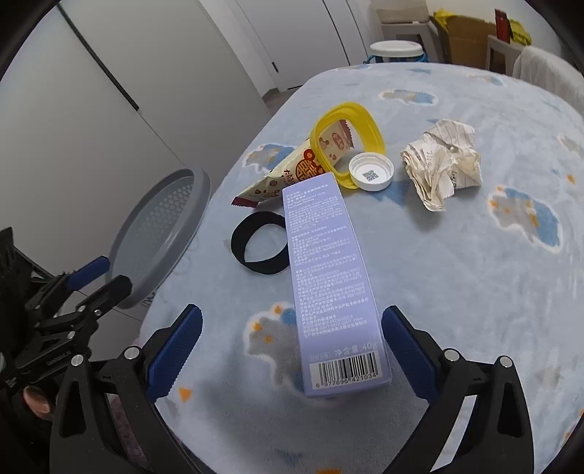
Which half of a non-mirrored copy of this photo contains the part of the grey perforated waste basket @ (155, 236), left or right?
left
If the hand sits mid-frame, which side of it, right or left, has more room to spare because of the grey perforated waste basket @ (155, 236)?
right
